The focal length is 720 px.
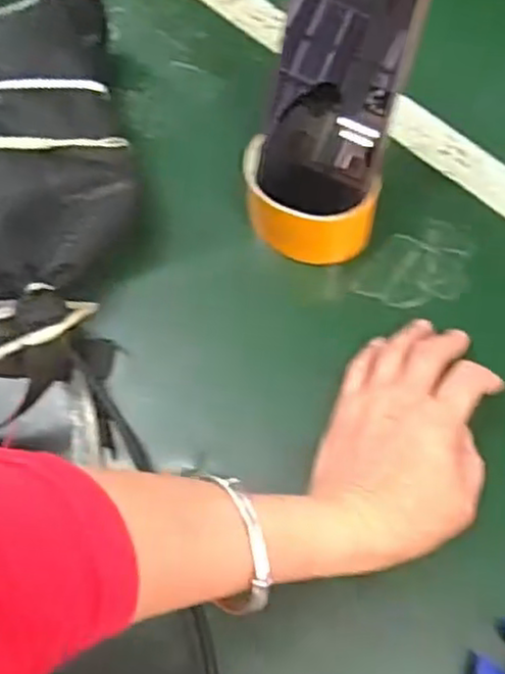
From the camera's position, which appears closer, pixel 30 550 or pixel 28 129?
pixel 30 550

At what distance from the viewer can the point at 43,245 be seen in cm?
43.6

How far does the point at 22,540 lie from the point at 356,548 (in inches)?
6.34

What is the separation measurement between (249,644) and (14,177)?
0.290m

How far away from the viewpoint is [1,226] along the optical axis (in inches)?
16.38

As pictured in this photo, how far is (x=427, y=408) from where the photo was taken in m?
0.377

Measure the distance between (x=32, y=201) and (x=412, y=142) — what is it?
26.1cm

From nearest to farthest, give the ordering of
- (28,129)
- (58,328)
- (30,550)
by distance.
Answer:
(30,550) < (58,328) < (28,129)

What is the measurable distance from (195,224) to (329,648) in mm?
278

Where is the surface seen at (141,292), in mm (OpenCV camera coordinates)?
(-70, -28, 478)

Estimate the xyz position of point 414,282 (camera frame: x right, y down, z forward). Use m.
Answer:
(0.106, -0.035, 0.466)

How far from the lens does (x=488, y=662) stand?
0.351 metres

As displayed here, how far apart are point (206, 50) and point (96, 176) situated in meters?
0.176

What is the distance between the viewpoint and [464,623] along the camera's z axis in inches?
14.57

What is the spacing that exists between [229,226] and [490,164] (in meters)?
0.190

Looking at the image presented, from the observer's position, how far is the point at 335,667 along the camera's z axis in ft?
1.225

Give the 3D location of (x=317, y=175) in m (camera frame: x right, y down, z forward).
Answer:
(0.041, -0.099, 0.449)

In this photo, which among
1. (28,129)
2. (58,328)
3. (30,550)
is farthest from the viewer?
(28,129)

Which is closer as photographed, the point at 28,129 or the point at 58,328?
the point at 58,328

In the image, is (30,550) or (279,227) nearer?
(30,550)

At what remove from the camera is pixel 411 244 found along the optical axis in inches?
19.10

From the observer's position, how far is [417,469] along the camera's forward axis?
36.5 cm

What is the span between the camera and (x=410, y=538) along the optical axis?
1.151ft
